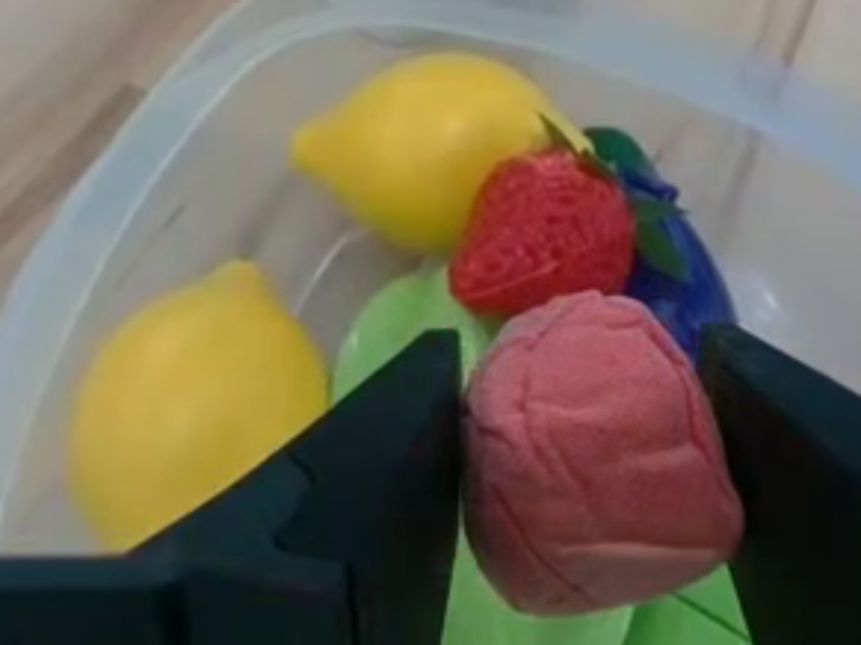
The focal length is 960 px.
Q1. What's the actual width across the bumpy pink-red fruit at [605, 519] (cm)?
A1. To grasp the bumpy pink-red fruit at [605, 519], the gripper must open about 2.4cm.

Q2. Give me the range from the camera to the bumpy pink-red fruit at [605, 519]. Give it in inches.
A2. The distance between the lens and the bumpy pink-red fruit at [605, 519] is 3.3in.

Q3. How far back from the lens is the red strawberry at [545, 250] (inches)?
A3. The camera sees the red strawberry at [545, 250] at a depth of 6.3in.

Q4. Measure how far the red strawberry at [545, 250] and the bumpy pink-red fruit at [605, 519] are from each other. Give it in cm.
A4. Going straight from the red strawberry at [545, 250] to the bumpy pink-red fruit at [605, 519] covers 7.8cm.

